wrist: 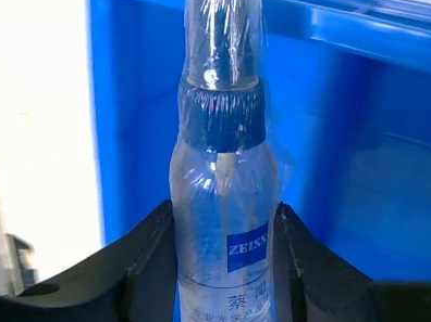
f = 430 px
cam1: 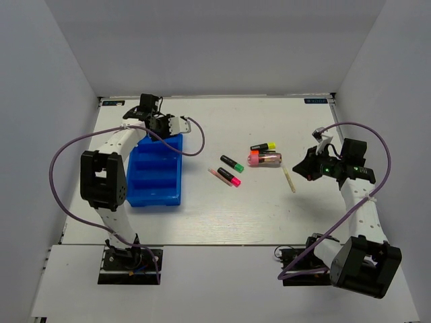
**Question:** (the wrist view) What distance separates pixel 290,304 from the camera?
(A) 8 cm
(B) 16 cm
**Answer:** A

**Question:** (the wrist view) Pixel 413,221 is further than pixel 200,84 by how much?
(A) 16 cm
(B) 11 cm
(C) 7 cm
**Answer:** B

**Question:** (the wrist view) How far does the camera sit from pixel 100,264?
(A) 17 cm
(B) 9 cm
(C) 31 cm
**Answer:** B

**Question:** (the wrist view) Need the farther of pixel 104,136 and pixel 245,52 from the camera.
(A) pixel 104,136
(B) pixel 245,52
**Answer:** A

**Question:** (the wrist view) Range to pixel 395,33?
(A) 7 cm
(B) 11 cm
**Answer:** B

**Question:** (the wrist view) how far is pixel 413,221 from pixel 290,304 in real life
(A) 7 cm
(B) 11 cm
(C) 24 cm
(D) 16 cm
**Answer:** D

